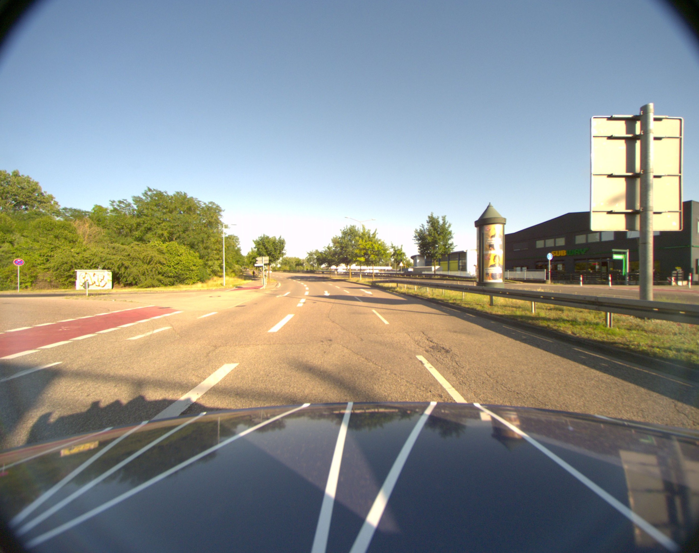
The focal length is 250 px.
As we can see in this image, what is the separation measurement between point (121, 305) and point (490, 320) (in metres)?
18.6

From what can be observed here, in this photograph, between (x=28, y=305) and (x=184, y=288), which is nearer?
(x=28, y=305)

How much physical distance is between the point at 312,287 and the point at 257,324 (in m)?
18.7

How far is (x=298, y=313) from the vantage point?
10.9 m

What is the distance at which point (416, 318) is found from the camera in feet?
28.8

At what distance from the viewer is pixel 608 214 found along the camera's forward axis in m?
6.48

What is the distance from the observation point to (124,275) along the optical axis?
26728mm

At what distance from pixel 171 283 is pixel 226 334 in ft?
97.3

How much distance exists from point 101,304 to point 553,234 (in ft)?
147

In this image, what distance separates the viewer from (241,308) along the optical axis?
12.9 m

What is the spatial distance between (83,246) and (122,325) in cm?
3451

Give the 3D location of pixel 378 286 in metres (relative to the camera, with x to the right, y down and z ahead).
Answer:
(2.65, 0.73, 23.39)

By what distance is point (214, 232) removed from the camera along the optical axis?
43.5 m

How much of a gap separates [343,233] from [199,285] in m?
24.5

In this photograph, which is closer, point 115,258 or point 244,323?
point 244,323

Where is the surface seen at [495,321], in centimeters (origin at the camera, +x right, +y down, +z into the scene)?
(433, 125, 735)

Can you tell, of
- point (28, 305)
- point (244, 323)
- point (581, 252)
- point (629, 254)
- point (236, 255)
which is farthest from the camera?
point (236, 255)

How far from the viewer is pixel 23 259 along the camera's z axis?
2535 cm

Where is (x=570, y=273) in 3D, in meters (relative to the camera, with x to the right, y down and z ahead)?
(24.60, -0.67, 27.47)

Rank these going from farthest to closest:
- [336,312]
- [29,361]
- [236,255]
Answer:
1. [236,255]
2. [336,312]
3. [29,361]

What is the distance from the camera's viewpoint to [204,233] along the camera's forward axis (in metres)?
38.2

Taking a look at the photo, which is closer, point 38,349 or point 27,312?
point 38,349

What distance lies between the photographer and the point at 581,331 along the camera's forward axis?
18.4ft
